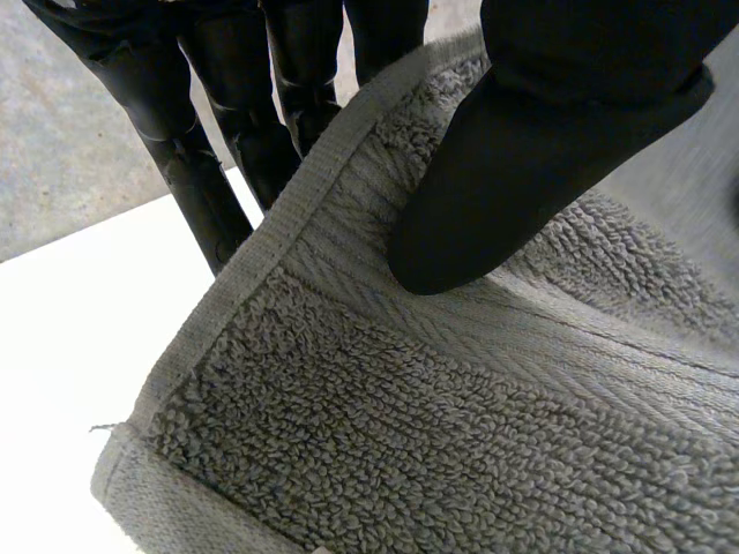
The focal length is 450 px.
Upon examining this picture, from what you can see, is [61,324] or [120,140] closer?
[61,324]

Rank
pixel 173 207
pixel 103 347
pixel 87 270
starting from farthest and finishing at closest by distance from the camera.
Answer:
pixel 173 207 > pixel 87 270 > pixel 103 347

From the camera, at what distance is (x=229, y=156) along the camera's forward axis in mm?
576

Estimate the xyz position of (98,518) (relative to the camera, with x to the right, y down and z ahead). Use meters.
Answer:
(-0.140, 0.123, 0.231)

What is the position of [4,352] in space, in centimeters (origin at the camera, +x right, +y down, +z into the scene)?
(-28.1, 5.5, 34.4)

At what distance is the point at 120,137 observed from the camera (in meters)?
0.511

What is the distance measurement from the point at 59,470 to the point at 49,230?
1.126 ft

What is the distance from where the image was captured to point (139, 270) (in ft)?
1.367

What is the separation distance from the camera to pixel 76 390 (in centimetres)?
30.2

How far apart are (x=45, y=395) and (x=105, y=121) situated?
330 mm

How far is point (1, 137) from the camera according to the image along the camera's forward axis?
1.493 ft

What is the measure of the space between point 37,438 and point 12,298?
0.651 ft

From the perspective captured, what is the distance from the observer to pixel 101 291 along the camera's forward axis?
1.301 feet

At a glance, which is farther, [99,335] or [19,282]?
[19,282]

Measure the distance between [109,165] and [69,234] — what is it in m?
0.090

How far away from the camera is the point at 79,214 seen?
1.671 ft

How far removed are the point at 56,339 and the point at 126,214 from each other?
0.215m

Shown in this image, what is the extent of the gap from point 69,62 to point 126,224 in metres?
0.173

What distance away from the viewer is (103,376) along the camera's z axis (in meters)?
0.311

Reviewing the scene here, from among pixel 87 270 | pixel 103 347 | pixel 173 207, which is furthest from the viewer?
pixel 173 207

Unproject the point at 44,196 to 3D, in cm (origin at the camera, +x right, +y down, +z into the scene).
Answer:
(-35.4, -9.1, 48.8)

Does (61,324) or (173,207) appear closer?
(61,324)

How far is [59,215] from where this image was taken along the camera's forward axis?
19.66 inches
